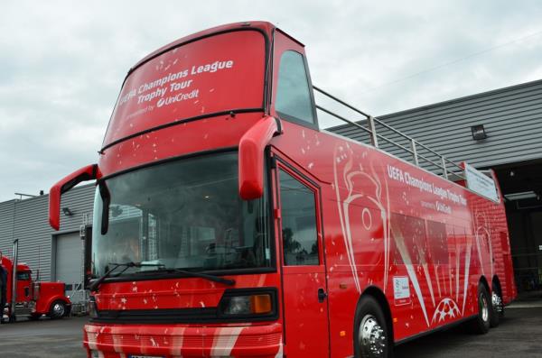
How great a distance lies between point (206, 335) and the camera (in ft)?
12.8

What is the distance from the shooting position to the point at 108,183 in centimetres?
507

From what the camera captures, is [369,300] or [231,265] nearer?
[231,265]

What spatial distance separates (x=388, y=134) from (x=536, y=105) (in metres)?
4.42

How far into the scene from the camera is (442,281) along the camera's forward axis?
765 cm

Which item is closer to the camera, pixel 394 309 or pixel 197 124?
pixel 197 124

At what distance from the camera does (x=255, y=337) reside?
3.79 meters

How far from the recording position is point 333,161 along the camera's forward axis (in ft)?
17.6

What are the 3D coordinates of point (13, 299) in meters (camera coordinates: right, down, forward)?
(-10.94, 5.14, 20.52)

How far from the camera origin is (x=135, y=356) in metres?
4.35

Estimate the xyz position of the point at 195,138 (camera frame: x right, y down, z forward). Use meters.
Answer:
(-0.70, -0.38, 4.51)

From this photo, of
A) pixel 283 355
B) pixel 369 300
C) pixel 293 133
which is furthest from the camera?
pixel 369 300

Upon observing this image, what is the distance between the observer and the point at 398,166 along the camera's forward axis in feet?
23.4

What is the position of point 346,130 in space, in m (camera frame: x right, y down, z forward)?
(2.62, -1.69, 16.78)

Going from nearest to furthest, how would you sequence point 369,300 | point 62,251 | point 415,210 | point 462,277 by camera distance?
point 369,300 < point 415,210 < point 462,277 < point 62,251

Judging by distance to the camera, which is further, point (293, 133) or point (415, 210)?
point (415, 210)

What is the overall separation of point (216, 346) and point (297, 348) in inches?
28.1

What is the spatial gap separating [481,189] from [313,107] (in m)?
7.58

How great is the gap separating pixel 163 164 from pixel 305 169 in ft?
4.55

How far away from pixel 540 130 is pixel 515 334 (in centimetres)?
721

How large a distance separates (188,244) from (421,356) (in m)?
5.21

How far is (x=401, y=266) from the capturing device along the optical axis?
6398 millimetres

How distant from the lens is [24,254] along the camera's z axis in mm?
28672
